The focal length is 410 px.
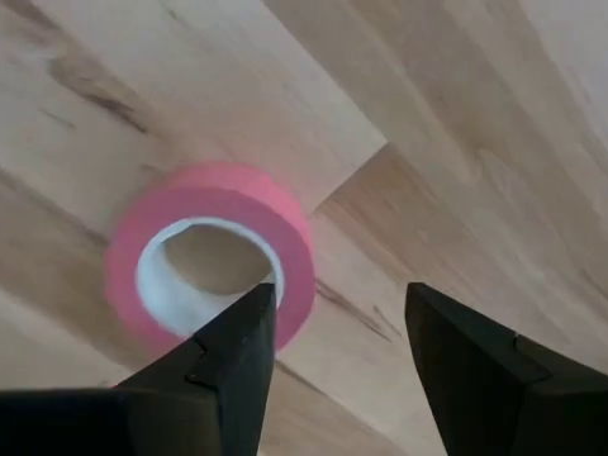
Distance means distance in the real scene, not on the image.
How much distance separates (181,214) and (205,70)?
0.144 ft

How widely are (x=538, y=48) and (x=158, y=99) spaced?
0.381 ft

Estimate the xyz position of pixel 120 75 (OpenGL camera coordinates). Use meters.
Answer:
(-0.054, 0.045, -0.120)

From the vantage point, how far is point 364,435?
18.6 centimetres

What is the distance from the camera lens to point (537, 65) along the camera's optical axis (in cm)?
12.4

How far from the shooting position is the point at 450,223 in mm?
144

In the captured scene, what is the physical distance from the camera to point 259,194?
0.119 meters

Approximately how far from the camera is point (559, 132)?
132 millimetres

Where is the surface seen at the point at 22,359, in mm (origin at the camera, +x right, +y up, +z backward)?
(-113, -52, -162)

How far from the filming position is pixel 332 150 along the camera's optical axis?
0.132 m

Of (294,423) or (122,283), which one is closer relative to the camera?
(122,283)

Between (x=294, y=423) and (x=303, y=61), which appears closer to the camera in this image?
(x=303, y=61)

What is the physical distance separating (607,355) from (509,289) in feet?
0.201

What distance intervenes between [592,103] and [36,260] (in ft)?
0.641

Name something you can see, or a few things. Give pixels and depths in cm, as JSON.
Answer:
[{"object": "pink tape roll", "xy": [213, 257], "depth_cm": 14.6}]

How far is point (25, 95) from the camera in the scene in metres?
0.122

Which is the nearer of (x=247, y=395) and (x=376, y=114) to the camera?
(x=247, y=395)

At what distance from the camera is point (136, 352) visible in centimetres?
16.3
